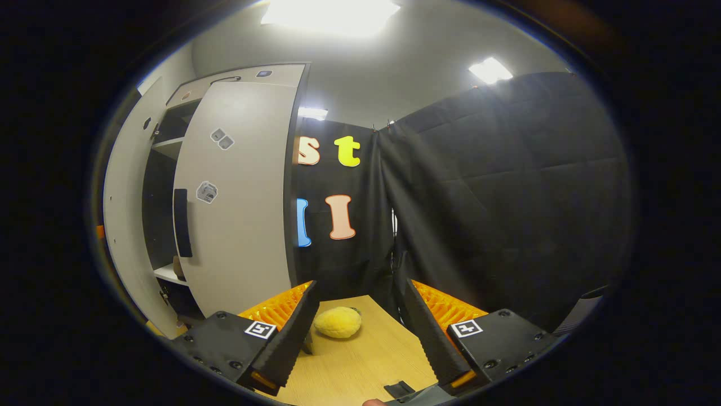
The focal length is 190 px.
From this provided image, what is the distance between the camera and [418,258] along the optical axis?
916 millimetres

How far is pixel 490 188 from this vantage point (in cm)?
62.4

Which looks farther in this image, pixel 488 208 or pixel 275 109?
pixel 488 208

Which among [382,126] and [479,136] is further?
[382,126]

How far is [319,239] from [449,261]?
0.733m

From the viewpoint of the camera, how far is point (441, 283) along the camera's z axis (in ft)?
2.520

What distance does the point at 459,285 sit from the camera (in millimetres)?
693

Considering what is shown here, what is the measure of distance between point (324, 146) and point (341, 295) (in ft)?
3.670

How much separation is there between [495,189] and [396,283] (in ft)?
2.843

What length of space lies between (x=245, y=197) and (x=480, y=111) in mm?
1030

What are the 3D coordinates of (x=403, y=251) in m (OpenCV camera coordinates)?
(0.285, 0.325, 1.098)

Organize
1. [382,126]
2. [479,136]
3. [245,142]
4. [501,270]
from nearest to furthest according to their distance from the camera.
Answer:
[245,142], [501,270], [479,136], [382,126]

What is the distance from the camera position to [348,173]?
1186 millimetres

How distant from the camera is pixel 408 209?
1.039m

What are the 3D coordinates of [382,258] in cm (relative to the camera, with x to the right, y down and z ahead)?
(15.8, 38.6, 112.6)

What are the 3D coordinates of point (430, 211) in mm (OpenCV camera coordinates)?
(381, 28, 904)

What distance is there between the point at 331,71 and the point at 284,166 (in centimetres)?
196.3

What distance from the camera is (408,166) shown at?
104.6cm

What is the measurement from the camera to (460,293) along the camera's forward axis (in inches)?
26.74

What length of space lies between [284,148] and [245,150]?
9.0 centimetres

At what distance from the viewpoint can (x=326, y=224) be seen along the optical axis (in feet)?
3.481

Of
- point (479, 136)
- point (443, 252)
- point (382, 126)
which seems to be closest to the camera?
point (479, 136)

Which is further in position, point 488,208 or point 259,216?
point 488,208
